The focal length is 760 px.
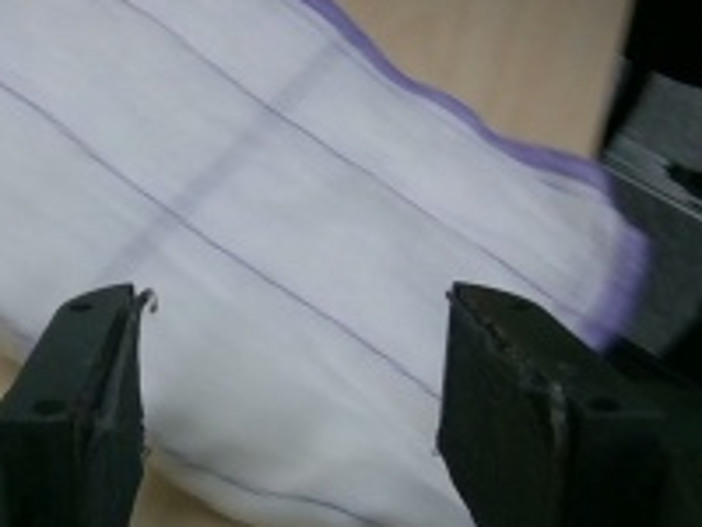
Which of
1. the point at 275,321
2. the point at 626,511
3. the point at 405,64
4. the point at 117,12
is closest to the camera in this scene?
the point at 626,511

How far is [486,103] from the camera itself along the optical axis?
22.8cm

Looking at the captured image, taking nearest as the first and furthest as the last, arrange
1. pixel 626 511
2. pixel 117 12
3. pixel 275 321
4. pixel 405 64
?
pixel 626 511 → pixel 275 321 → pixel 117 12 → pixel 405 64

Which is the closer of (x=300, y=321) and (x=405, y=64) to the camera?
(x=300, y=321)

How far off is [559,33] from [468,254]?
10.7 cm

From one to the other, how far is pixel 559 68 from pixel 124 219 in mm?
154

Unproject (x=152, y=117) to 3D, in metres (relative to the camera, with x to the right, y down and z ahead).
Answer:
(-0.047, -0.034, 0.176)

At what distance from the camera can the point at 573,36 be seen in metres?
0.26

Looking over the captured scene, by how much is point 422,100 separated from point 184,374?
111 millimetres

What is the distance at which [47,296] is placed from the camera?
143 mm

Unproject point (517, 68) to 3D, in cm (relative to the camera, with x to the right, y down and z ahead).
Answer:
(4.9, -5.9, 24.3)

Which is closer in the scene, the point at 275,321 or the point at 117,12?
the point at 275,321

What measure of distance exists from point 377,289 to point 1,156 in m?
0.09

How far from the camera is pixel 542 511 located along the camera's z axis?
7.4cm

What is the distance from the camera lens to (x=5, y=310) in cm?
13.7

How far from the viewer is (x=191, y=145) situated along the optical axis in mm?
176

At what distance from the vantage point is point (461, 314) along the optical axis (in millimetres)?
93

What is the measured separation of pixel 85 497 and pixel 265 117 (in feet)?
0.44

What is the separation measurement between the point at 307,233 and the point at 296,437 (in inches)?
1.94

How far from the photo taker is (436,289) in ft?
0.60

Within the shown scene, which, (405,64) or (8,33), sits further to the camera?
(405,64)

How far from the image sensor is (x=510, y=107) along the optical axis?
23.2 centimetres

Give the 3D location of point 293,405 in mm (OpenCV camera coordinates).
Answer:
(-12, 28, 151)
